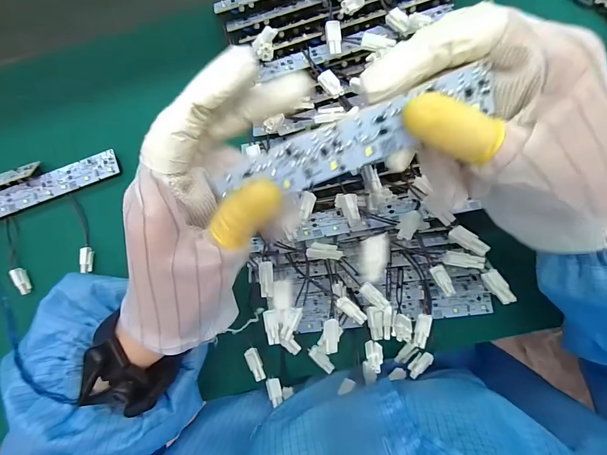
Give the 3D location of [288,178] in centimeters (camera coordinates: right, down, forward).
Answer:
(-0.8, -2.3, 16.3)

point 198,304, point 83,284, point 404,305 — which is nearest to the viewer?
point 198,304

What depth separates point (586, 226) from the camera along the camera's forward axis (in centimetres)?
16.4

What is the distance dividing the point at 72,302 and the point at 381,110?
23.4cm

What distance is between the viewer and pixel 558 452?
8.80 inches

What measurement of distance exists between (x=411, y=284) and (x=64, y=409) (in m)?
0.273

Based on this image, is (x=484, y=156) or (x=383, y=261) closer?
(x=484, y=156)

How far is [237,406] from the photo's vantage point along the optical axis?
31.1 centimetres

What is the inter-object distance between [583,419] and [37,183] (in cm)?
49.9

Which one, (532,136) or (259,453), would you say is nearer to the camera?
(532,136)

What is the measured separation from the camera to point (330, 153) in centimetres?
15.9

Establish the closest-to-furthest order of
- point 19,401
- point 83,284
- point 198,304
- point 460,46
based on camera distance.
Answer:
1. point 460,46
2. point 198,304
3. point 19,401
4. point 83,284

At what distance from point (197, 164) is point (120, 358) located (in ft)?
0.382

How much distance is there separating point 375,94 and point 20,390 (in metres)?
0.258

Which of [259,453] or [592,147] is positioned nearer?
[592,147]

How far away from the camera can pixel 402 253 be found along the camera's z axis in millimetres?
307

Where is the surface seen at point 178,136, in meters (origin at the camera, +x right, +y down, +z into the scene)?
(-0.048, -0.035, 0.126)

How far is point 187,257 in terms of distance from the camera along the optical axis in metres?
0.146

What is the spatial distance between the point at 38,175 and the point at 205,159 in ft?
0.812

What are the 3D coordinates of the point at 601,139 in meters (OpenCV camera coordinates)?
(0.116, -0.035, 0.148)

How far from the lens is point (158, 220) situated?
0.136 metres

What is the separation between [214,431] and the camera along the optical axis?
286 mm

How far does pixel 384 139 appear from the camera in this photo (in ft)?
0.522
